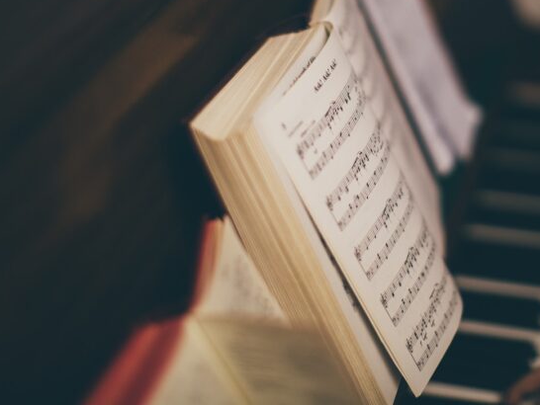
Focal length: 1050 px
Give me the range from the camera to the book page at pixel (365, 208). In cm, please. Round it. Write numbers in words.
Sixty-three centimetres.

